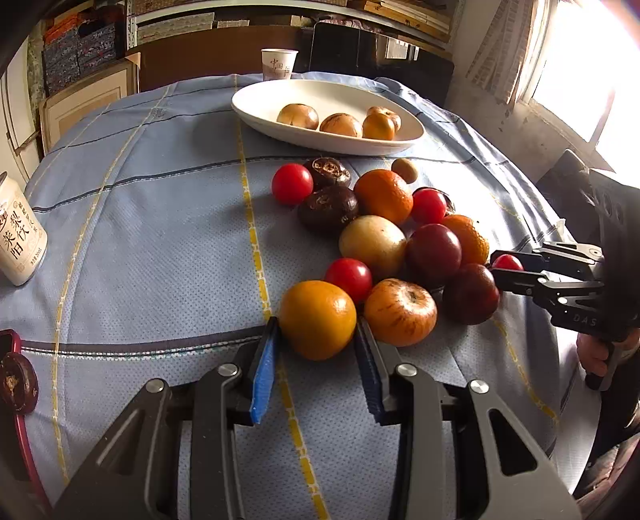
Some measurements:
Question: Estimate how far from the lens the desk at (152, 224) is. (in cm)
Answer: 15.7

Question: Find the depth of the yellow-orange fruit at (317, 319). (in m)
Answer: 0.100

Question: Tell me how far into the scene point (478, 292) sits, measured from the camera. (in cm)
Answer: 12.4

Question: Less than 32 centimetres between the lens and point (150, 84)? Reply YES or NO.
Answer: NO.

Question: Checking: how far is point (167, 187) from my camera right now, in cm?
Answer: 18.2

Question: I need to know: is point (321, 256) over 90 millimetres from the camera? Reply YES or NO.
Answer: YES.

